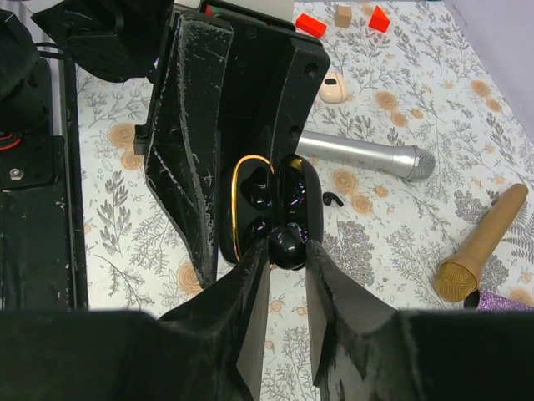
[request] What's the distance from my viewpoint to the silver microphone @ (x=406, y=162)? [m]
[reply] Looks like 0.497 m.
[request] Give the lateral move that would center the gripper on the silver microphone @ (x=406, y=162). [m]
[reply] My estimate is 0.163 m right.
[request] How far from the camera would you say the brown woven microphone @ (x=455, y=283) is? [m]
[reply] It's about 0.434 m away.
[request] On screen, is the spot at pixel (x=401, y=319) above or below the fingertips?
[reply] The spot at pixel (x=401, y=319) appears below the fingertips in the camera image.
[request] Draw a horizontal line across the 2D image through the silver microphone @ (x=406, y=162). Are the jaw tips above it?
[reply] No.
